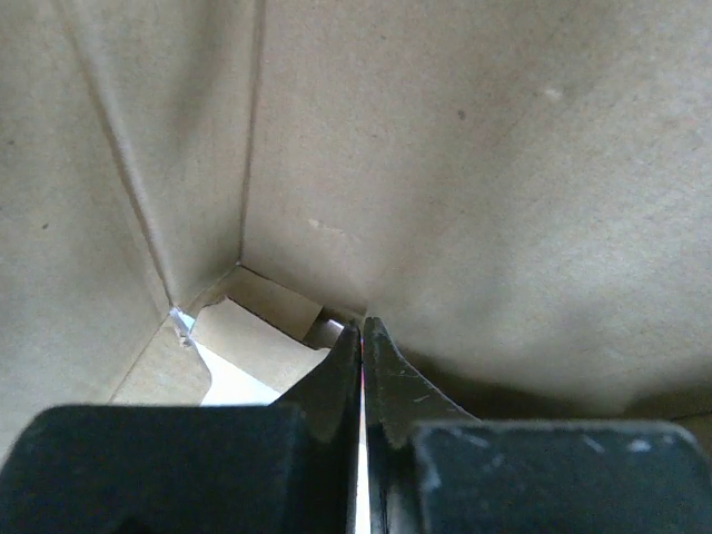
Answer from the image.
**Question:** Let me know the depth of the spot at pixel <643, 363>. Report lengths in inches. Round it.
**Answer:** Roughly 5 inches.

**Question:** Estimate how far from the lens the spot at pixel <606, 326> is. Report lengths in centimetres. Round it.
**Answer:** Roughly 12 centimetres.

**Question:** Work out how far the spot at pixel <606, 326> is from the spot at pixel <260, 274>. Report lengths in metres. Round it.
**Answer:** Roughly 0.12 metres.

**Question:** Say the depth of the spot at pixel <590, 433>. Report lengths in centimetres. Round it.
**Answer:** Roughly 3 centimetres.

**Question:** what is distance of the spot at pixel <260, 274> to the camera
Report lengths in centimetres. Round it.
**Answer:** Roughly 18 centimetres.

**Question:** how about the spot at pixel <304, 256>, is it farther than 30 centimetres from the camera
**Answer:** No.

